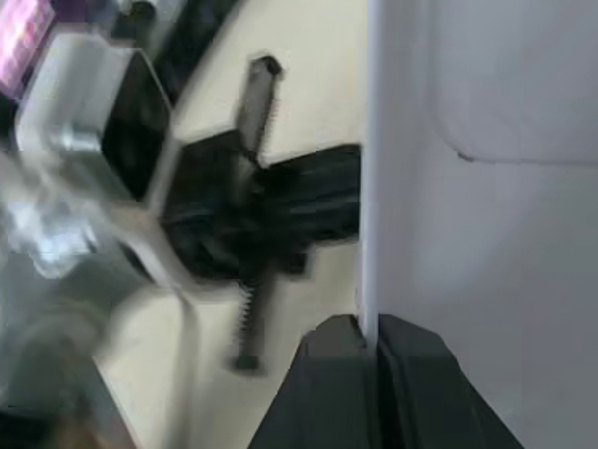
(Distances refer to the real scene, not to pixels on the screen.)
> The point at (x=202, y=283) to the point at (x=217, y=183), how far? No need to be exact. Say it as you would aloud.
Five centimetres
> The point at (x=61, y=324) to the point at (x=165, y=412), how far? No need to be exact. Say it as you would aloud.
Fourteen centimetres
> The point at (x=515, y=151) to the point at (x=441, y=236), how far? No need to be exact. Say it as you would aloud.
Two centimetres
